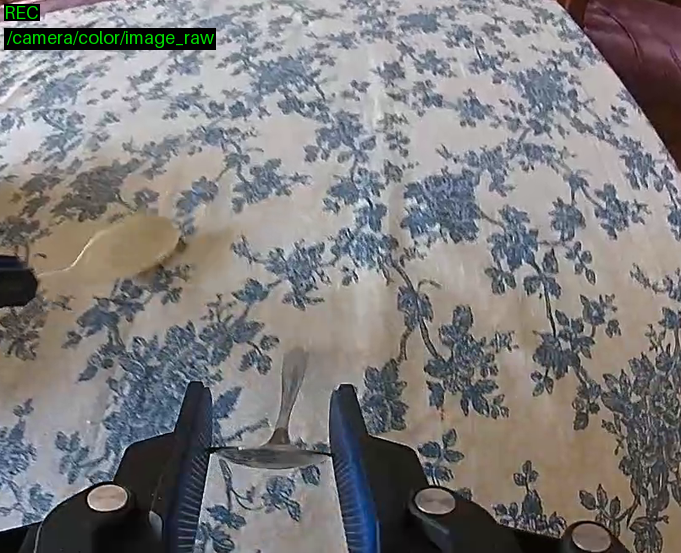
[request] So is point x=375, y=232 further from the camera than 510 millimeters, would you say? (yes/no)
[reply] no
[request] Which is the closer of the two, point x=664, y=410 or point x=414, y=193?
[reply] Pretty sure it's point x=664, y=410.
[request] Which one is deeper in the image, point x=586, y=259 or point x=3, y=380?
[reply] Looks like point x=586, y=259.
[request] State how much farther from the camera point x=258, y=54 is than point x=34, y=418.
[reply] By about 251 millimeters.
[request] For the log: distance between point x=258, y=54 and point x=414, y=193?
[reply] Just about 249 millimeters.
